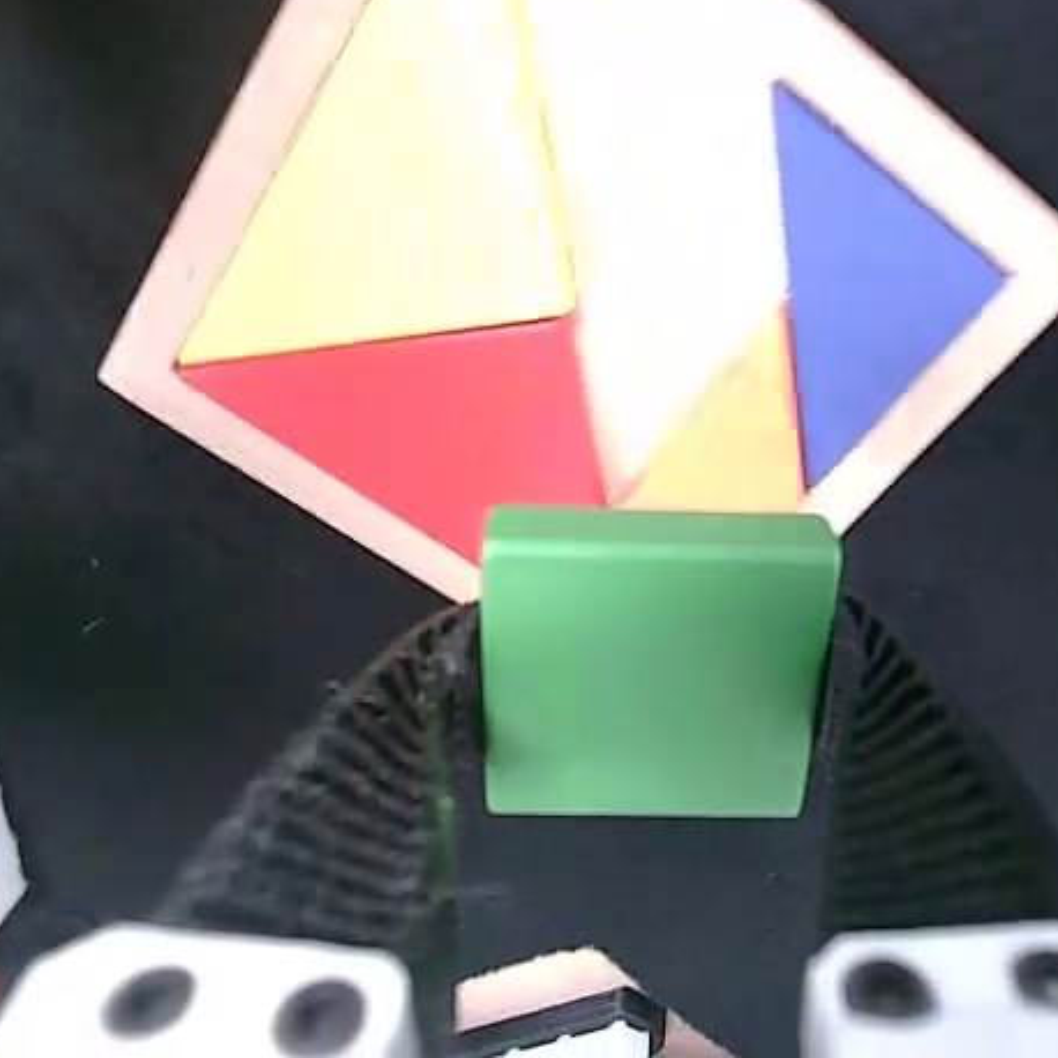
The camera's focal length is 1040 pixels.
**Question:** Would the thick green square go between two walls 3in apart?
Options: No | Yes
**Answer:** Yes

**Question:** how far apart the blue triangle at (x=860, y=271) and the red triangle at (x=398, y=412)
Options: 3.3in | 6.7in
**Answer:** 3.3in

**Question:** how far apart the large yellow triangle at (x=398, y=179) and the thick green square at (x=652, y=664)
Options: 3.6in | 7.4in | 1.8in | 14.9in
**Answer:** 3.6in

